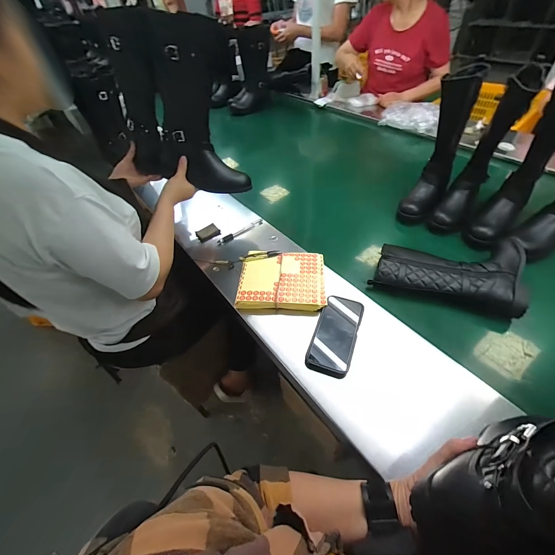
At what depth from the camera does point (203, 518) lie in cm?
20.4

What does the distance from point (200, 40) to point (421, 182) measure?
4.786 feet

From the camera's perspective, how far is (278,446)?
115.5cm

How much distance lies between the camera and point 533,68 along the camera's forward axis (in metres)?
0.606

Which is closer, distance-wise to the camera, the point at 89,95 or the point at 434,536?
the point at 434,536

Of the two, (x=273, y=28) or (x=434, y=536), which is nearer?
(x=434, y=536)

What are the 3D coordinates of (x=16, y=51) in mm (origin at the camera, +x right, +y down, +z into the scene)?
(-428, -370, 453)

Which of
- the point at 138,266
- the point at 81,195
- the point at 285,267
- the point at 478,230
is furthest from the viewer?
the point at 478,230

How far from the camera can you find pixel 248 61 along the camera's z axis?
4.894 feet

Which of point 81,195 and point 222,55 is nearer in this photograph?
point 81,195

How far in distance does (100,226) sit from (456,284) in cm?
70.2

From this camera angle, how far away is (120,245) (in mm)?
515

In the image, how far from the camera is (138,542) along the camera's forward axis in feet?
0.572

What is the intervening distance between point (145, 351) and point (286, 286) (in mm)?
430

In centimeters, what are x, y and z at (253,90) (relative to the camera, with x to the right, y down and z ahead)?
(-13.8, -106.5, 157.7)

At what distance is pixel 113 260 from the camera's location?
1.640ft

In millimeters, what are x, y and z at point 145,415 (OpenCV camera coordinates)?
(-390, 406, 815)

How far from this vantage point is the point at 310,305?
22.90 inches

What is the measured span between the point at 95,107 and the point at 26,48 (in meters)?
0.650

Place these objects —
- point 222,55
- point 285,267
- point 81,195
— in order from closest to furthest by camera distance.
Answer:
1. point 81,195
2. point 285,267
3. point 222,55

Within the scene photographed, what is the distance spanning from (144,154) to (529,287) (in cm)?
109.6

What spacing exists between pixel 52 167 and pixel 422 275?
0.721 metres

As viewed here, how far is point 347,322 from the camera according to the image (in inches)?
21.52
